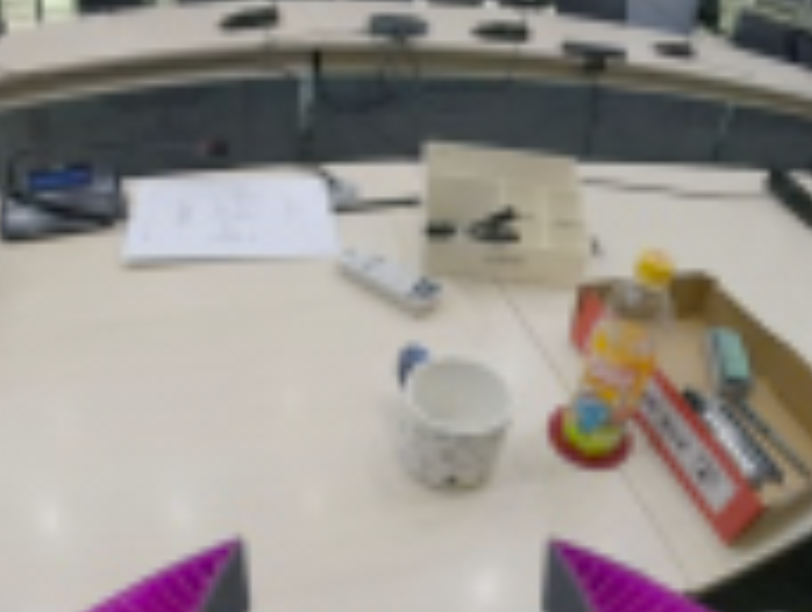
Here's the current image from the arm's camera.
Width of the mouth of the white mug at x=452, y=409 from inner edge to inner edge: 8.4 cm
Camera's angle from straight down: 54 deg
